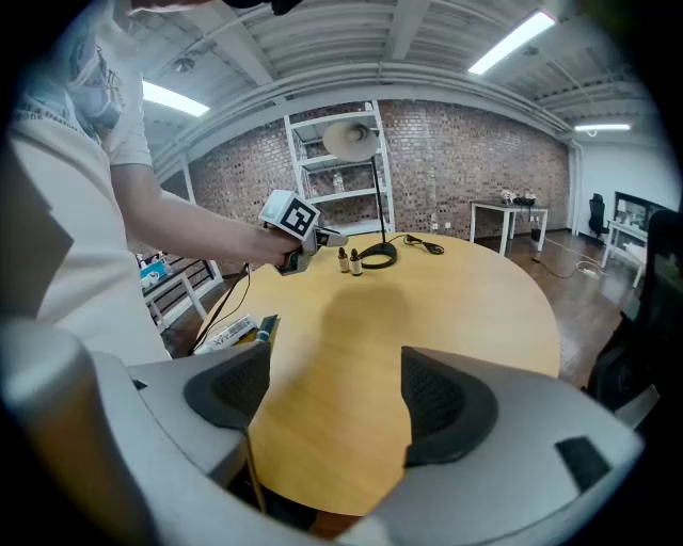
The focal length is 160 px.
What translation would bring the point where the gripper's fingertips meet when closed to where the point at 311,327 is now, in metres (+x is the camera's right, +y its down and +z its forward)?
(-0.048, 0.069, 0.211)

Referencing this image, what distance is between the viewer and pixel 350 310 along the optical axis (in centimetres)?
34.7

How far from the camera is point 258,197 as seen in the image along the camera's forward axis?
7.626 feet

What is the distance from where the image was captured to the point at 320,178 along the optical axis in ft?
7.09

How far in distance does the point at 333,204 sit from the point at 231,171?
5.998ft

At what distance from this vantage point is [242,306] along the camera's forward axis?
0.44m

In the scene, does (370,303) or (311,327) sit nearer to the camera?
(311,327)

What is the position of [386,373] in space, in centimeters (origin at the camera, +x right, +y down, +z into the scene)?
(7.0, 15.0, 20.0)

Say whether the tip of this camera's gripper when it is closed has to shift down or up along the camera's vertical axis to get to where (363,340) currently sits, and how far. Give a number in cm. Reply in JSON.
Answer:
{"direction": "down", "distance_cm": 7.3}

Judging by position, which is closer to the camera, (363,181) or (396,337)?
(396,337)

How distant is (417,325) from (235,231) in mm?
353

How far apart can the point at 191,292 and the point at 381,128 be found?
2.56m

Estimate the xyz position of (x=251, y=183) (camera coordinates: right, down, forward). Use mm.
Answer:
(-1384, -1361, 2237)

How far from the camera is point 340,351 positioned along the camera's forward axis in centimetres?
25.2

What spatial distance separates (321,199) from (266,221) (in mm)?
1567

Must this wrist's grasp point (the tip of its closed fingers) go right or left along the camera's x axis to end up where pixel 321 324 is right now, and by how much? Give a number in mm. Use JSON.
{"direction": "left", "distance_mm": 26}

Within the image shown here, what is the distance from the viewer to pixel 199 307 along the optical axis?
131.8 cm

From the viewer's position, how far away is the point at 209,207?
2.39m

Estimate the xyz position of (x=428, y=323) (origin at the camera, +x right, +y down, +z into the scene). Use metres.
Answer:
(0.167, 0.101, 0.266)

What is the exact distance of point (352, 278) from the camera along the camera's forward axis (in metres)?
0.48

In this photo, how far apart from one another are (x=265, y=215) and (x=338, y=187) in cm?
169.9

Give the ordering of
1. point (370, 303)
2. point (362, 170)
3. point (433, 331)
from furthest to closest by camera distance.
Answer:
point (362, 170)
point (370, 303)
point (433, 331)

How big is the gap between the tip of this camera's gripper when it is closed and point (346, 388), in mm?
142

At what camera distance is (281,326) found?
334 millimetres

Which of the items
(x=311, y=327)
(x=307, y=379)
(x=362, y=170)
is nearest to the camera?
(x=307, y=379)

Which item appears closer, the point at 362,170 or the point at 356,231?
the point at 356,231

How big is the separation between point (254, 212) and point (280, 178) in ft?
2.33
